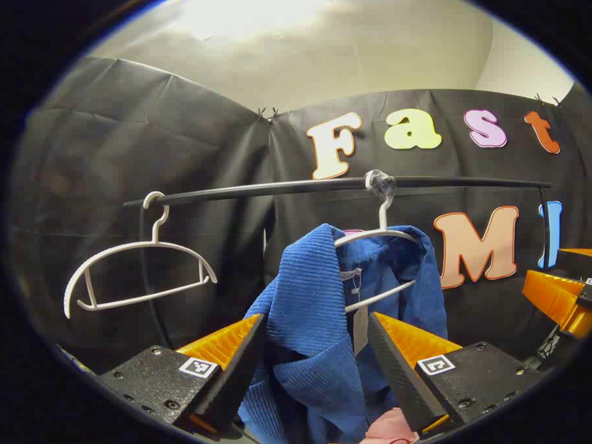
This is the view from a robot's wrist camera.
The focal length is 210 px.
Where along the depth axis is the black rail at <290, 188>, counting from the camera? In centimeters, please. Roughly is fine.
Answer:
Depth: 28 cm.
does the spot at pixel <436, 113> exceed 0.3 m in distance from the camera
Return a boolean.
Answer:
True
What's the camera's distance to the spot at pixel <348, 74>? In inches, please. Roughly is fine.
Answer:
Estimated at 40 in.
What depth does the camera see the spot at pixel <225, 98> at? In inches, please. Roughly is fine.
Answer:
Roughly 35 in from the viewpoint.
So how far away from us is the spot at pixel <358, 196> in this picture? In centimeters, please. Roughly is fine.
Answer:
84 cm from the camera.
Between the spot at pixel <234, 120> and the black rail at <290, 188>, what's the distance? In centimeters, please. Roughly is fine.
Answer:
Best guess: 91 cm.
